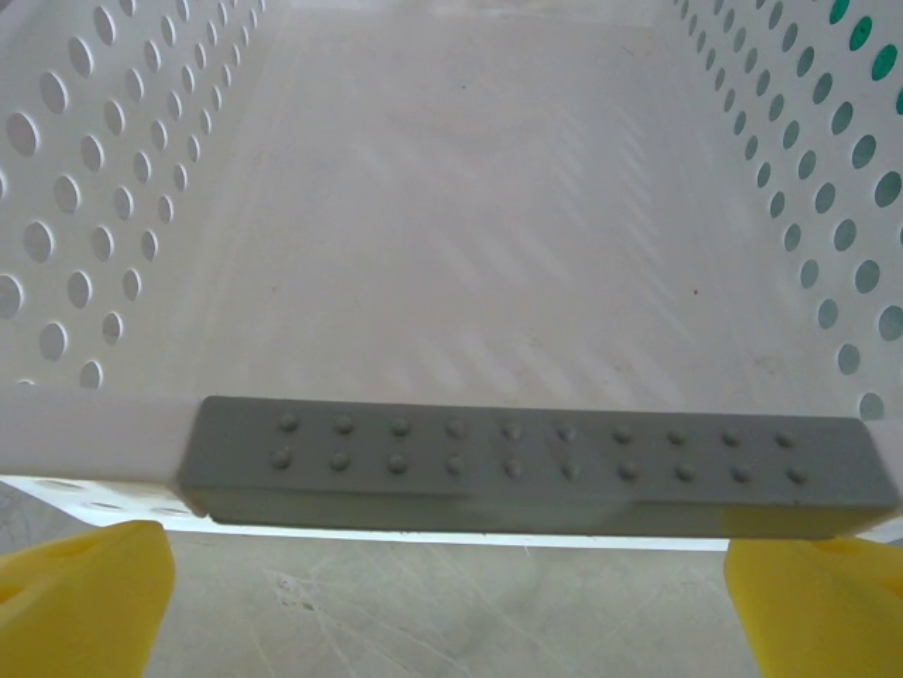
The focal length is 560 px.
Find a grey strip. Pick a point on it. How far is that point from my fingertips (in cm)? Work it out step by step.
Where the fingertips would meet: at (448, 550), depth ≈ 9.3 cm
Grey strip: at (542, 466), depth ≈ 6.6 cm
Forward = object depth − fingertip depth = 6.6 − 9.3 = -2.7 cm
Right of the fingertips ≈ 1.1 cm
Down from the fingertips ≈ -2.0 cm
Total distance = √(forward² + right² + down²) = √((-2.7)² + 1.1² + (-2.0)²) = 3.5 cm
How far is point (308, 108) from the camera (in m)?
0.23
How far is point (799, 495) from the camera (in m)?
0.06
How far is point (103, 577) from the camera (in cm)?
7.8
